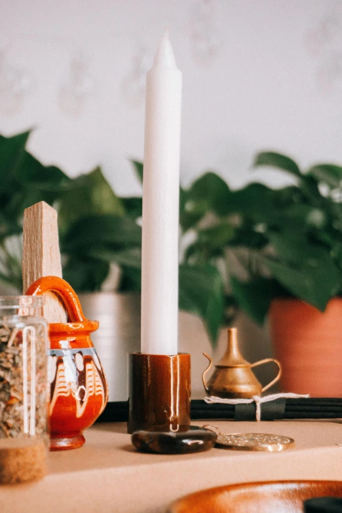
**I'd like the real length of the orange ceramic jug at (72, 370), please.
A) 6 cm
B) 9 cm**
B

**What's the real length of the gold pendant charm at (251, 441), longest dimension?
A) 12 cm
B) 8 cm
C) 5 cm**
C

**Does a 2 cm opening suffice to grasp the brown ceramic candle holder at (158, 391) across its width?
A) No
B) Yes**
A

